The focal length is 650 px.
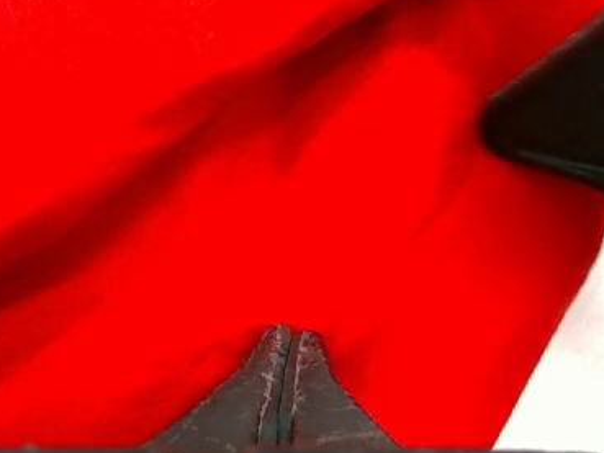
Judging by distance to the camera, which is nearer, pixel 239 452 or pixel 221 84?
pixel 239 452

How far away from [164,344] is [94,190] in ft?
0.114

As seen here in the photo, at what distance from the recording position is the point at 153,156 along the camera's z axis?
0.136 m

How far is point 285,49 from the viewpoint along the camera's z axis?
0.138 m

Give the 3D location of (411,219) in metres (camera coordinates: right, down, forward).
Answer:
(0.026, -0.001, 0.155)

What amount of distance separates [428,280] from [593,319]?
0.225ft

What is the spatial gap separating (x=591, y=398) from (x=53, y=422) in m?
0.146

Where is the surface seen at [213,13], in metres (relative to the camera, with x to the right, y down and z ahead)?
(-0.018, -0.042, 0.131)

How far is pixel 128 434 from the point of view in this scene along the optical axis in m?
0.131

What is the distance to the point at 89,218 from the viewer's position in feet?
0.446

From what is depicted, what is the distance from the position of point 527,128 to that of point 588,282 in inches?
2.55

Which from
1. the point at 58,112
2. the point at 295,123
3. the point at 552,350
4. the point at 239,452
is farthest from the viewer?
the point at 552,350

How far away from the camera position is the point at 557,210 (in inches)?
6.52

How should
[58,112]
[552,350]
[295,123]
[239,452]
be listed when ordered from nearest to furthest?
[239,452]
[58,112]
[295,123]
[552,350]

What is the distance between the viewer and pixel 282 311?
144mm

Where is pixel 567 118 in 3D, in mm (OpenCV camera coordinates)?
(59, -24, 143)

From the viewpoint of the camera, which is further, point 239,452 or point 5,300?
point 5,300

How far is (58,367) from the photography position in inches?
5.10

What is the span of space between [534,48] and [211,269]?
0.099 meters

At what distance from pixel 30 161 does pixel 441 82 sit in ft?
0.322

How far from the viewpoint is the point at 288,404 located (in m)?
0.096

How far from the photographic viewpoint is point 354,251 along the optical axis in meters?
0.151

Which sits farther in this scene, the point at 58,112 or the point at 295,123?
the point at 295,123
